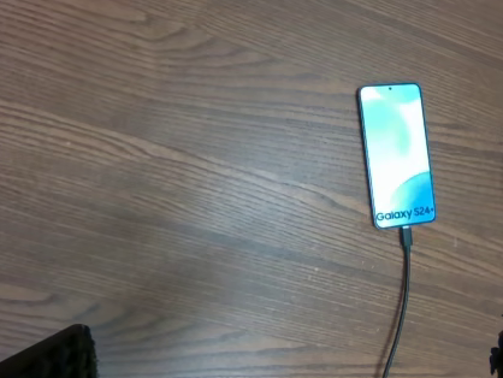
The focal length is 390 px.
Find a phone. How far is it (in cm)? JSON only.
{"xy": [389, 100], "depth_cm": 42.9}
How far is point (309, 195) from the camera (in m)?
0.416
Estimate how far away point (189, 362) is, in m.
0.386
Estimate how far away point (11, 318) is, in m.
0.353
